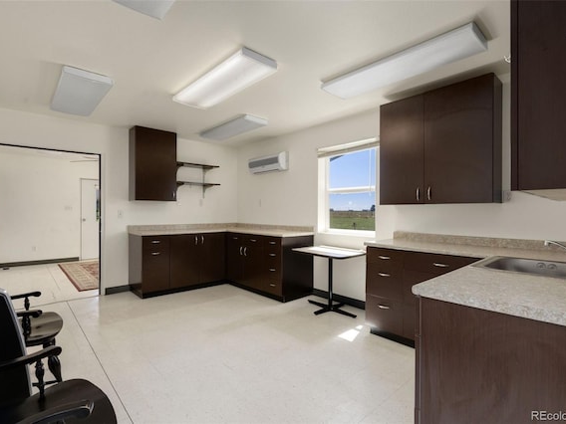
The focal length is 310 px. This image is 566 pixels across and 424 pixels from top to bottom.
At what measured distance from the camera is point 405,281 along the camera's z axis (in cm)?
288

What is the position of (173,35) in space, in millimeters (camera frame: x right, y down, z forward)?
(-762, -1233, 2120)

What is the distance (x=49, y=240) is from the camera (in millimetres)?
6732

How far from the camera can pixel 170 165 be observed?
472 cm

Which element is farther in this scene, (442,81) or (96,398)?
(442,81)

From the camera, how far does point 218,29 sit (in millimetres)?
2044

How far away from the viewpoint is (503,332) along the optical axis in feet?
3.55

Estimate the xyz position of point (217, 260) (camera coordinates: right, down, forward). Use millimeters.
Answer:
(-1074, 792, 5003)

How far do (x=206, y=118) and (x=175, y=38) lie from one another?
1.94 metres

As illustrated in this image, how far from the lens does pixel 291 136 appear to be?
4.88 metres

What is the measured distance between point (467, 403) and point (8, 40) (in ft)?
11.3

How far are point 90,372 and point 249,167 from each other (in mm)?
3783

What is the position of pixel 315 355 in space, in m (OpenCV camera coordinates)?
(0.28, 1.25, 2.66)

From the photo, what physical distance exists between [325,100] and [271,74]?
93 cm

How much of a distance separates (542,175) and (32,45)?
10.5 ft

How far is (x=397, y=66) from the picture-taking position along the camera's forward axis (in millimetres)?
2435

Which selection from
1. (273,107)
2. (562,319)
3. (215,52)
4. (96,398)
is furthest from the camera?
(273,107)

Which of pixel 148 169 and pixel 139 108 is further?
pixel 148 169

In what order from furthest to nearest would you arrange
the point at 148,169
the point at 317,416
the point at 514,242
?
the point at 148,169 → the point at 514,242 → the point at 317,416

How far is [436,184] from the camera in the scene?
9.59 feet

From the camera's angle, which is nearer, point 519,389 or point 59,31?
point 519,389

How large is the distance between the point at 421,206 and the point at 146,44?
300 cm

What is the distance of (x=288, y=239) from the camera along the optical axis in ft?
14.0
